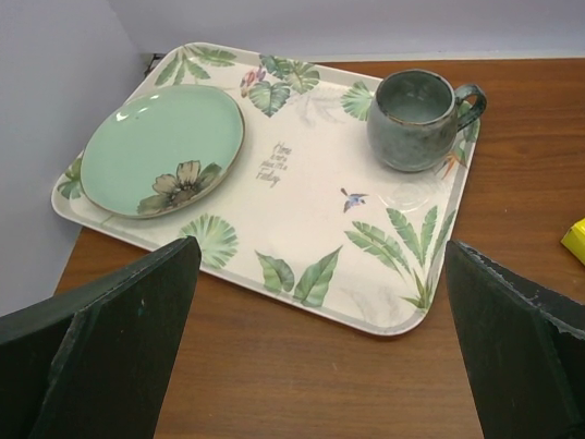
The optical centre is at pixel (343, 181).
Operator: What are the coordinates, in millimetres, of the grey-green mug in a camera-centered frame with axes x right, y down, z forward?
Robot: [65, -85, 457]
